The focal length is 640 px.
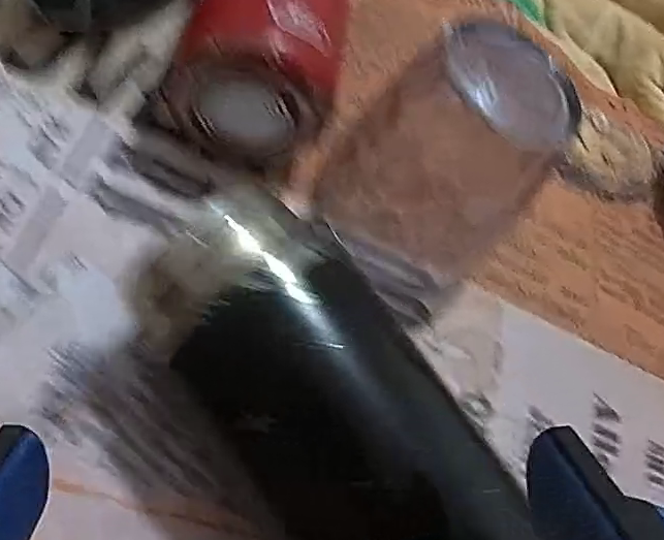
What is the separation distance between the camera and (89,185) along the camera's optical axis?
0.21 metres

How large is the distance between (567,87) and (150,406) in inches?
6.66

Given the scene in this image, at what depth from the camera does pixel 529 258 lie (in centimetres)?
27.3

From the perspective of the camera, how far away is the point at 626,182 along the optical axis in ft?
1.10

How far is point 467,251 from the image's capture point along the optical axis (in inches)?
9.14

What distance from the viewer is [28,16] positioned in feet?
0.76

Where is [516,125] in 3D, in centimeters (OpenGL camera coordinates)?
(5.6, 4.3, -18.4)

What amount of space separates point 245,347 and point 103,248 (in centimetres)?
7.8

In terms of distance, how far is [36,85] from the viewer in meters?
0.22

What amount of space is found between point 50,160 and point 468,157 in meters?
0.14

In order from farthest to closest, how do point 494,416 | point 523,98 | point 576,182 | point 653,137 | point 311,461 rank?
point 653,137 > point 576,182 > point 494,416 > point 523,98 > point 311,461

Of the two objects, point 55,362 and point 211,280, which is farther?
point 55,362

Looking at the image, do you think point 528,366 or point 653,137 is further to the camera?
point 653,137

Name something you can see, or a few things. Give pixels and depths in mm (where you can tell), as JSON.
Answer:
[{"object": "red cup", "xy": [271, 30], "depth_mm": 196}, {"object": "tall black cup", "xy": [338, 421], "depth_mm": 143}, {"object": "clear glass", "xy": [441, 153]}]

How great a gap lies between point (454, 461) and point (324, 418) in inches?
1.30

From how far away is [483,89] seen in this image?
185mm

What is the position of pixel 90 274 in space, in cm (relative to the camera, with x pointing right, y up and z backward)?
(-7.6, -0.1, -19.2)

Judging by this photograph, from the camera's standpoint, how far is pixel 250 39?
192 millimetres
